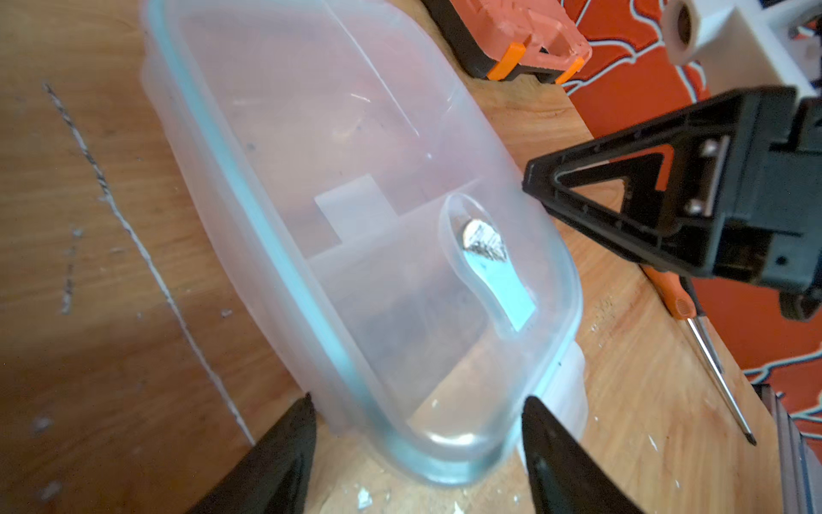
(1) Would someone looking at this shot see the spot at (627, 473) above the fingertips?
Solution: no
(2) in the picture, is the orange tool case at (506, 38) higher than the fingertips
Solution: yes
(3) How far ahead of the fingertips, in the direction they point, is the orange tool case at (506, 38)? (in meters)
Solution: 0.280
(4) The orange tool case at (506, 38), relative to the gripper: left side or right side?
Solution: right
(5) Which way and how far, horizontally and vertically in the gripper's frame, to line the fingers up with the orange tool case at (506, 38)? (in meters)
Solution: right by 0.090, then up by 0.133
